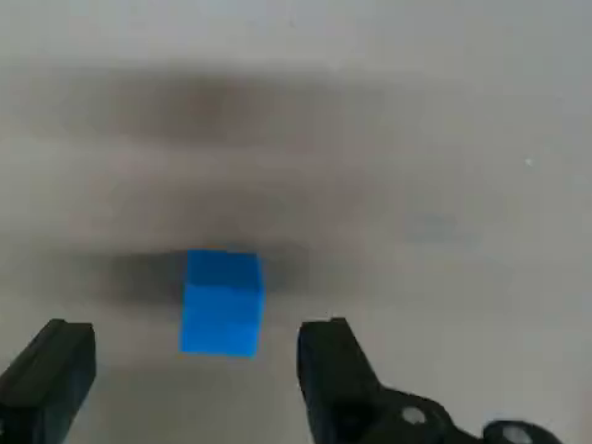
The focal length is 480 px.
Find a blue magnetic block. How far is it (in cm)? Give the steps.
Pixel: (221, 302)
Edges: (219, 356), (227, 250)
Size in pixels = sqrt((227 - 219)^2 + (356 - 250)^2) = 106 px
Real size: about 5.0 cm
Depth = focal length * real size / size in pixels = 480 * 5.0 / 106 = 22.6 cm
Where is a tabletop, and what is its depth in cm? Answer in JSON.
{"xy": [424, 160], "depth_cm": 23.1}
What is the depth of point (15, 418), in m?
0.093
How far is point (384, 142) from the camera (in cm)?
22.7
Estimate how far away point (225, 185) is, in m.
0.230
